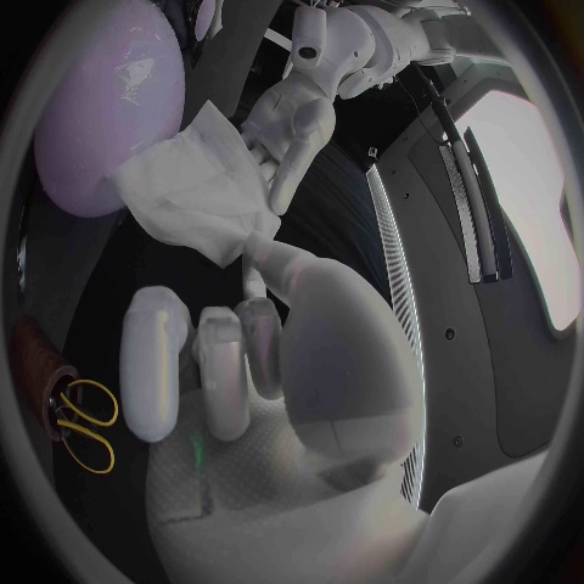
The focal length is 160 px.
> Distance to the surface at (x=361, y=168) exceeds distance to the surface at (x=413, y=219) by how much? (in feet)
3.2
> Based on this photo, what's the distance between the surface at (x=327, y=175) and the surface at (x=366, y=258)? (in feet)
2.6
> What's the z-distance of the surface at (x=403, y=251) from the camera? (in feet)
4.7
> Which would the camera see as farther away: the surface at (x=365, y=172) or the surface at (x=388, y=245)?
surface at (x=365, y=172)
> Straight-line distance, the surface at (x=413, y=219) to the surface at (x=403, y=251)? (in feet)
1.1
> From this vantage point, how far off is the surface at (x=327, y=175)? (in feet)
5.0
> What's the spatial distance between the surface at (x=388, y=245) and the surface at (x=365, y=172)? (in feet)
5.0
